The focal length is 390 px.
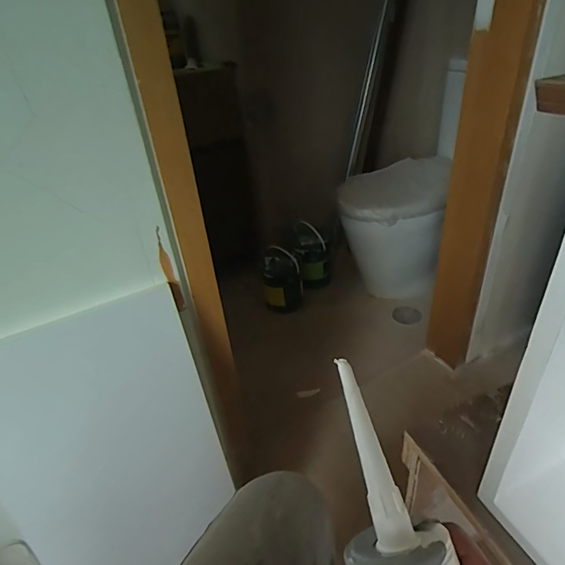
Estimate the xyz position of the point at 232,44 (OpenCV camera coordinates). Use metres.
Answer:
(-0.180, -0.852, 1.398)

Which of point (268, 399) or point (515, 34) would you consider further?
point (268, 399)

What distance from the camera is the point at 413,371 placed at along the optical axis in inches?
49.25

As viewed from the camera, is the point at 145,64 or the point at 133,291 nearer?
the point at 145,64

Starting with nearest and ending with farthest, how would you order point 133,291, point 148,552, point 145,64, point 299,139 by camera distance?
point 145,64 → point 133,291 → point 148,552 → point 299,139

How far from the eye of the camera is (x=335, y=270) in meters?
1.759

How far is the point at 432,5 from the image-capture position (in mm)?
1517

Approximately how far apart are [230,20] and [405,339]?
1298mm

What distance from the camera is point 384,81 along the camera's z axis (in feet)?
5.253

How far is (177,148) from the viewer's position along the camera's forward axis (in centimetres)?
50.4

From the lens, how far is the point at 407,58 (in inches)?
62.73

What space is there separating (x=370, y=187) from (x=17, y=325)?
1.372 m

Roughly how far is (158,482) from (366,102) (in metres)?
1.524

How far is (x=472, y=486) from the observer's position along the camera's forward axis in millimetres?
485

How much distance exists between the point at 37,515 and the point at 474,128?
1142 millimetres

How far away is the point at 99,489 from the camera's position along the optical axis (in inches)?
27.86

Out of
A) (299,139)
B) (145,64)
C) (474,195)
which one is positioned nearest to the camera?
(145,64)

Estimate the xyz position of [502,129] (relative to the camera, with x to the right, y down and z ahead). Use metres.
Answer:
(0.483, -0.336, 0.858)

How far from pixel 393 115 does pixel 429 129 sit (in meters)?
0.225

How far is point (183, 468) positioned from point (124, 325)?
1.125 feet

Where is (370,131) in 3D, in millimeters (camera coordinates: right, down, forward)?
(378, -649, 1683)

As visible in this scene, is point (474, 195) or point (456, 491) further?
point (474, 195)

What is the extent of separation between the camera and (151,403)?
0.716 meters
